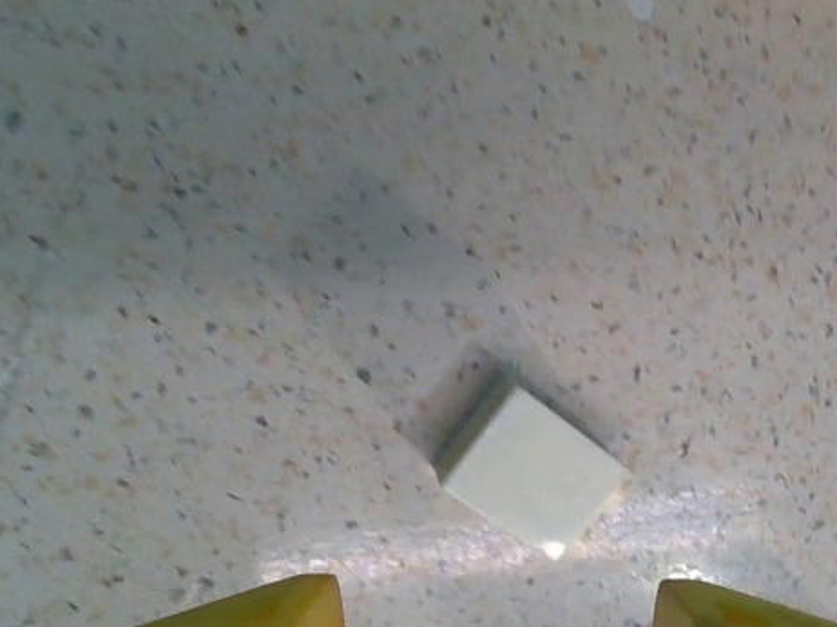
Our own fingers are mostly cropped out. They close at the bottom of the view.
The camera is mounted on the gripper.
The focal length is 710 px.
Question: What is the Euclidean distance from the gripper fingertips to the loose cream-white brick in millimeters? Tell me briefly.
Answer: About 83 mm from the loose cream-white brick.

